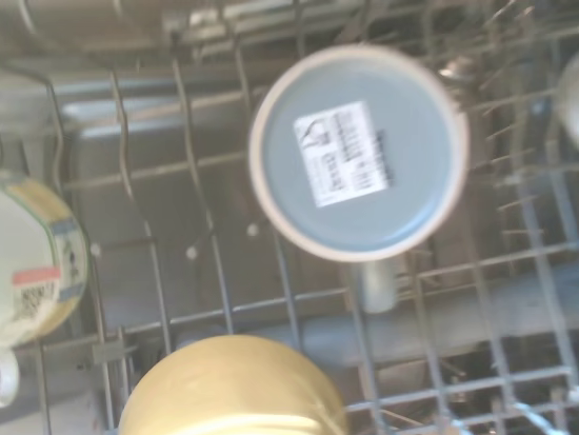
To put a marker next to the mug cup on the side nearest the yellow mug, should it go on the right or left of the mug cup in the photo?
left
If the photo were rotated 90 degrees clockwise, which would be further right: the yellow mug or the mug cup?
the mug cup
Reading the photo row by row from the bottom, which of the yellow mug or the mug cup would you reach first?
the yellow mug
